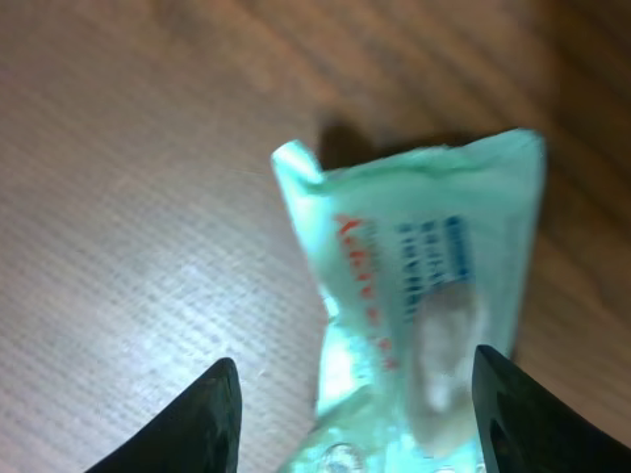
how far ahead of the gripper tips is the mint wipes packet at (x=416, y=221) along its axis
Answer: roughly 0.9 in
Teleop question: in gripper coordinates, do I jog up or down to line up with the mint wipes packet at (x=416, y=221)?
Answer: up
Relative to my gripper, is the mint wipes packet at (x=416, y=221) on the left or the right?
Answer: right
